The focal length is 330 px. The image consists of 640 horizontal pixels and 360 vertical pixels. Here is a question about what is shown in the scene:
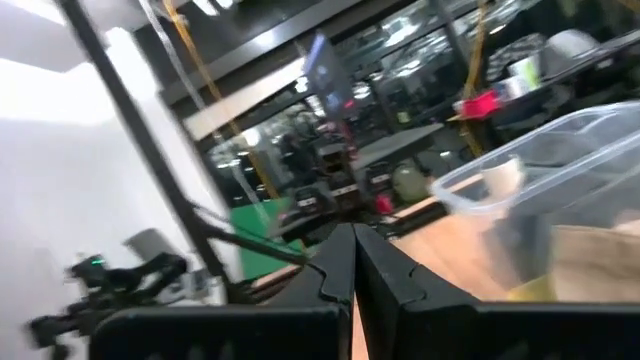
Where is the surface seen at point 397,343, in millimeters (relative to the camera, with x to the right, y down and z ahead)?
(14, 32, 63)

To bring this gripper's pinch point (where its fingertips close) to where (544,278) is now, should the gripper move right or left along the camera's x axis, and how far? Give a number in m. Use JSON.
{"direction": "right", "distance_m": 0.202}

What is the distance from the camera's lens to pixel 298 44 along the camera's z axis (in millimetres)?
3444

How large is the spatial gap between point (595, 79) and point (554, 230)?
11.959 feet

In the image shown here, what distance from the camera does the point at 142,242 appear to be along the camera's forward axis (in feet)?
9.628

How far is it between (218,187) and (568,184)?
3.704m

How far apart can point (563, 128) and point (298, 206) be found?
1.467ft

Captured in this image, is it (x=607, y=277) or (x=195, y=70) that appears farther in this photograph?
(x=195, y=70)

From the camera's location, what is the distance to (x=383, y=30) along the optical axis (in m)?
3.528

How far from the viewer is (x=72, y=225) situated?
2.546m

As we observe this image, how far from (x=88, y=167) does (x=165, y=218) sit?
0.851 m

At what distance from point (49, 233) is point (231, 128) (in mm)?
1878

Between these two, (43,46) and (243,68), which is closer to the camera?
(43,46)

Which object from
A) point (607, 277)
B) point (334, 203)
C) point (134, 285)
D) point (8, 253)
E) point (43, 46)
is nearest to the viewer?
point (607, 277)

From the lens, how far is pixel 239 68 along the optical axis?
348.5 cm

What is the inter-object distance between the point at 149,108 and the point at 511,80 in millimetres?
3460

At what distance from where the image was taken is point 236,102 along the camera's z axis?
11.611 feet

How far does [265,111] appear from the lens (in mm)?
3592

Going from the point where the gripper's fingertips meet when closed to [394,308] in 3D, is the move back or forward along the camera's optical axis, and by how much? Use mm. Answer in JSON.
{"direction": "back", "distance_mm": 46}

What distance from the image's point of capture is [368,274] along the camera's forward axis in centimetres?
8.1

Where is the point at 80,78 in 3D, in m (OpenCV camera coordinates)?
(-2.333, -0.982, 3.051)

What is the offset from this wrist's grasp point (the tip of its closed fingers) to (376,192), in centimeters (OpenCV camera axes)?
(8.6, 0.2, 50.5)

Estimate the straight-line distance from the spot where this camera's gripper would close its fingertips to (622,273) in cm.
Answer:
29.4

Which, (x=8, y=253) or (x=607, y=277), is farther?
(x=8, y=253)

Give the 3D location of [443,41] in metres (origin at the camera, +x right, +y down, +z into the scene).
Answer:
(1.288, -1.528, 3.512)

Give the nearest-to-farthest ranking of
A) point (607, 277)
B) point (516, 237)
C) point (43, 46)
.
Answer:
point (607, 277)
point (516, 237)
point (43, 46)

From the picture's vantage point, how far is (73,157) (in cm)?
273.7
